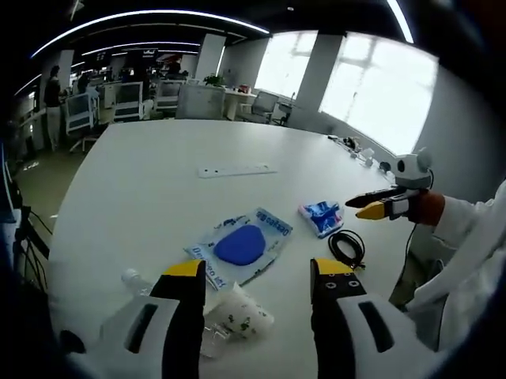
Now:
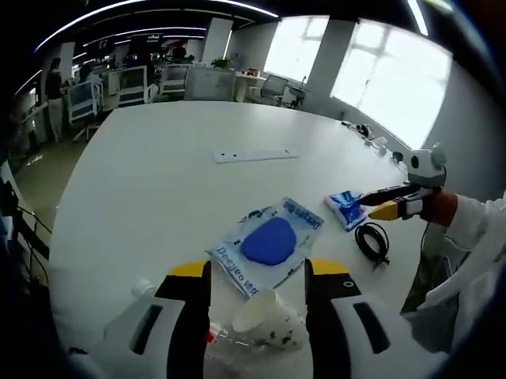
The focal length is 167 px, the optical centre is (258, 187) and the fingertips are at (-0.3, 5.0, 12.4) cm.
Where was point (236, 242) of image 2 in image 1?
[210, 244]
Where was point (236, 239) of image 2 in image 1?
[210, 242]
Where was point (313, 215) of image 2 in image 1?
[282, 222]
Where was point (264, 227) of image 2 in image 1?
[237, 232]
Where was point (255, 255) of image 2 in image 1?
[227, 256]
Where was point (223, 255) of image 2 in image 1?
[197, 253]
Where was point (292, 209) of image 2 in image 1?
[263, 218]
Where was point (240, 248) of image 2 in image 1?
[214, 249]
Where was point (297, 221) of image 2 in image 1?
[268, 228]
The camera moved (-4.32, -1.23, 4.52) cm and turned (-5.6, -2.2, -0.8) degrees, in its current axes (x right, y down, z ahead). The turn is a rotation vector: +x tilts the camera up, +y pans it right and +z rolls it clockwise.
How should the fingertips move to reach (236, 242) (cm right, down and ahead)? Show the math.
In image 1: (210, 244)
Lens distortion: too large to triangulate
Estimated depth ≈ 25.7 cm
Right of the camera ≈ -3.6 cm
Down from the camera ≈ 8.7 cm
From the fingertips = (right, down, depth) − fingertips = (-3.6, 8.7, 25.7) − (-0.3, 5.0, 12.4) = (-3.3, 3.7, 13.3) cm
Between the fingers? no
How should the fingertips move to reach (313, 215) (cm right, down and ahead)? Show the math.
In image 1: (282, 222)
Lens distortion: too large to triangulate
Estimated depth ≈ 32.3 cm
Right of the camera ≈ 11.2 cm
Down from the camera ≈ 5.5 cm
From the fingertips = (right, down, depth) − fingertips = (11.2, 5.5, 32.3) − (-0.3, 5.0, 12.4) = (11.5, 0.5, 19.9) cm
Between the fingers? no
